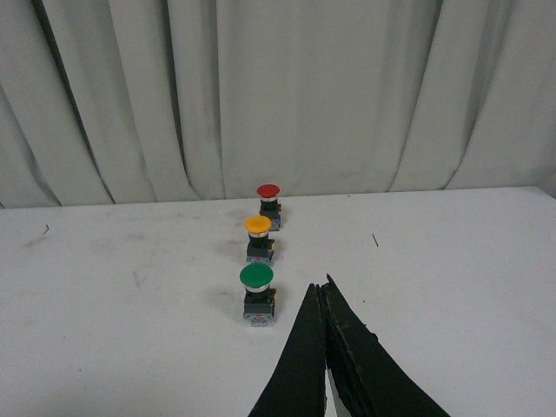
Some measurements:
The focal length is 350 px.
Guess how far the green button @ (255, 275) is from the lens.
I'd estimate 39.3 cm.
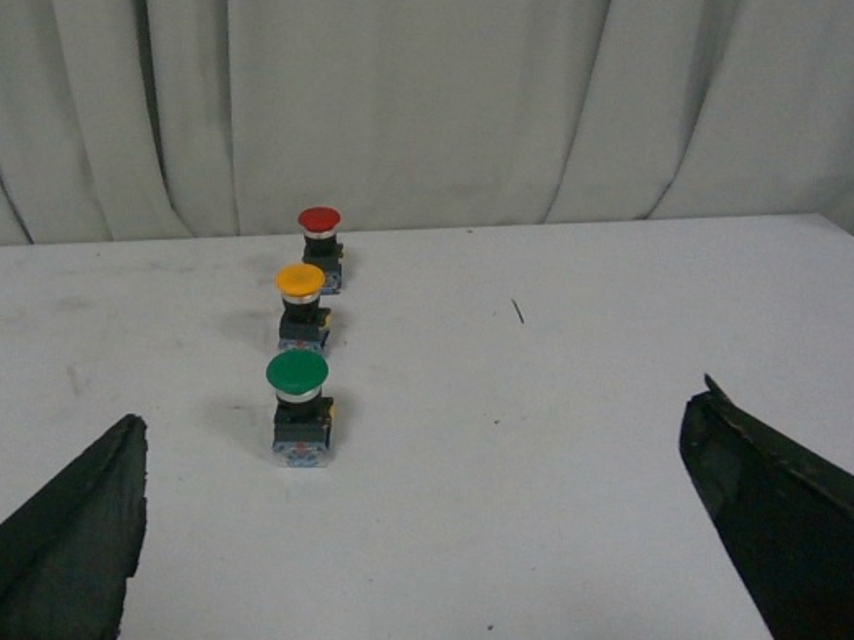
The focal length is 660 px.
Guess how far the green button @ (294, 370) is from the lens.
I'd estimate 40.4 cm.
